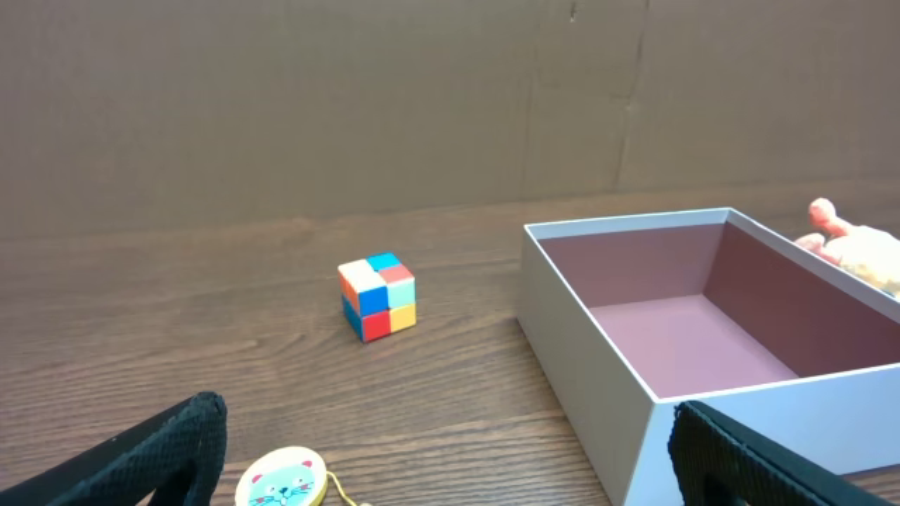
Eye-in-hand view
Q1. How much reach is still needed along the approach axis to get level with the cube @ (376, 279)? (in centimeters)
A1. 25.3cm.

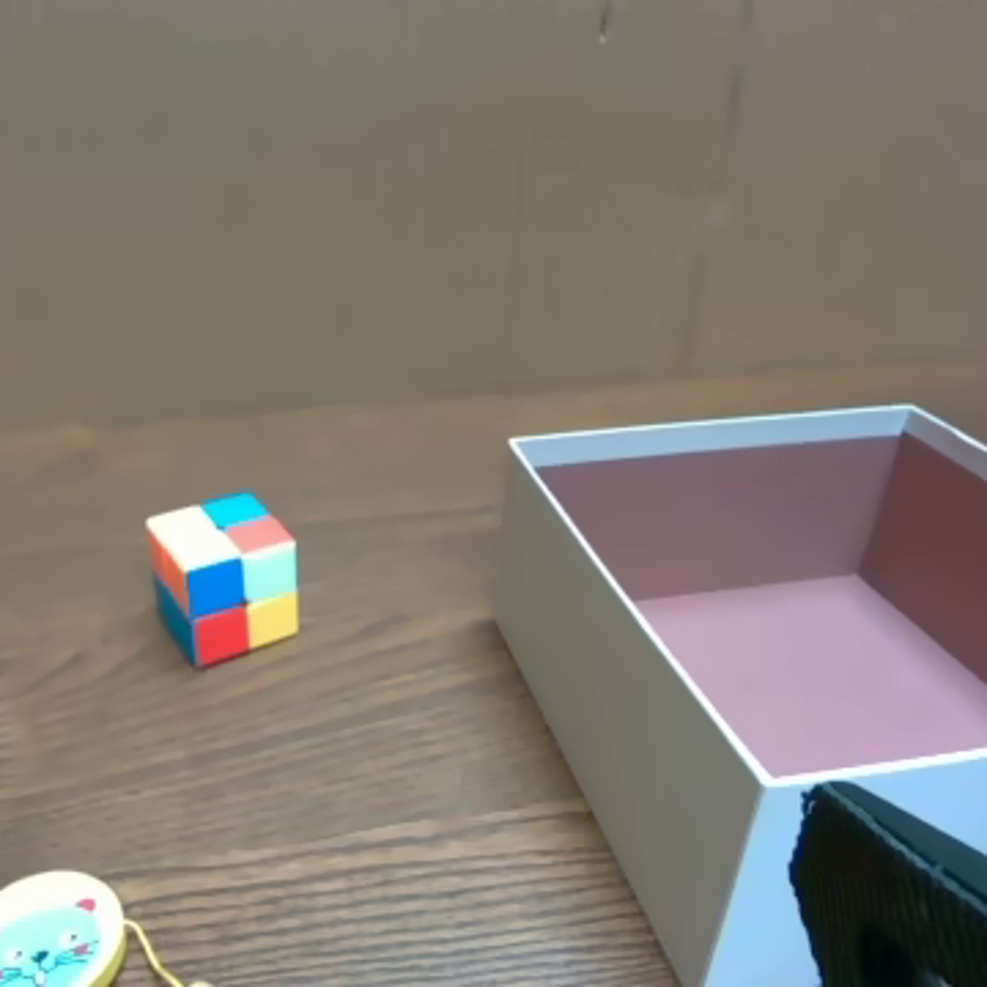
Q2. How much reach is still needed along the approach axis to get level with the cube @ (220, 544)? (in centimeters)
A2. 25.3cm.

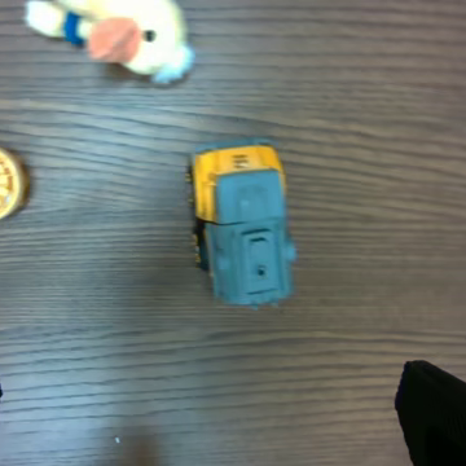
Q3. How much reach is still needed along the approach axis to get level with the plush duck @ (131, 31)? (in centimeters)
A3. 19.6cm.

